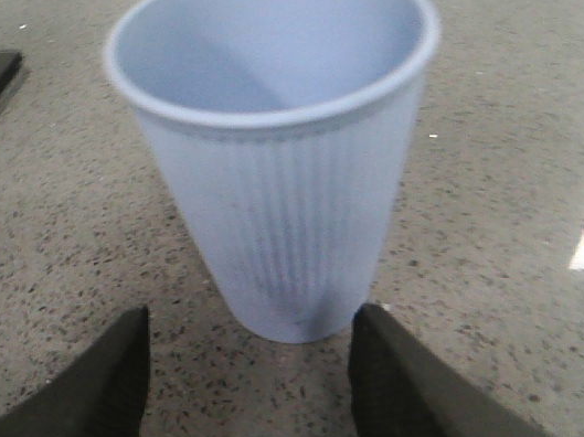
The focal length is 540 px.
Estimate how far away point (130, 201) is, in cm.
25.6
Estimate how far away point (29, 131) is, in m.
0.309
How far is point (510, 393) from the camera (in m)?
0.172
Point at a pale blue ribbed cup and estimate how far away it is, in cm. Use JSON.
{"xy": [268, 75], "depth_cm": 17.9}
